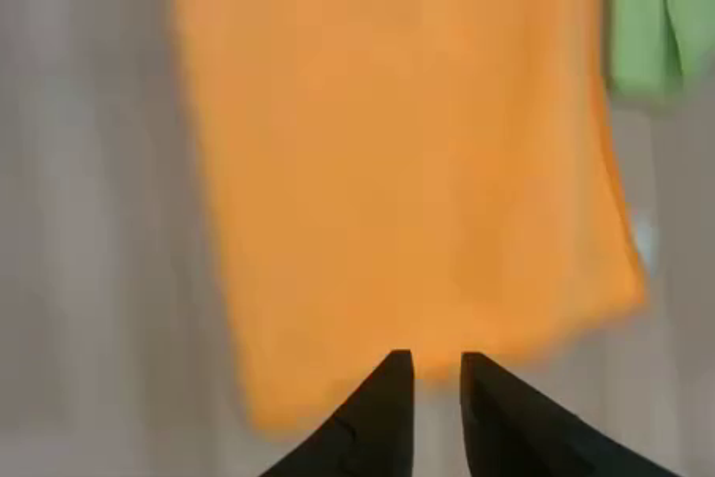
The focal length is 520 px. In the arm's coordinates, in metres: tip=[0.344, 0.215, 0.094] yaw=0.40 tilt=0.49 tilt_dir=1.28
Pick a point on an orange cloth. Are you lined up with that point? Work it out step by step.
Orange cloth: at (417, 207)
Where the gripper would land: (342, 330)
Gap right in the image: about 0.033 m
Gap up in the image: about 0.051 m
Image right, in the arm's axes = (cos(yaw), sin(yaw)) = (cos(0.40), sin(0.40)) = (0.921, 0.389)
Image up, in the arm's axes = (-sin(yaw), cos(yaw)) = (-0.389, 0.921)
Move = gap right * image right + gap up * image up = 0.033 * (0.921, 0.389) + 0.051 * (-0.389, 0.921) = (0.011, 0.060) m
Target = tip + move = (0.344, 0.215) + (0.011, 0.060) = (0.355, 0.275) m
Length of the move = sqrt(0.011^2 + 0.060^2) = 0.061 m
Lined up (within 0.02 m)? 0.061 >= 0.02, so no
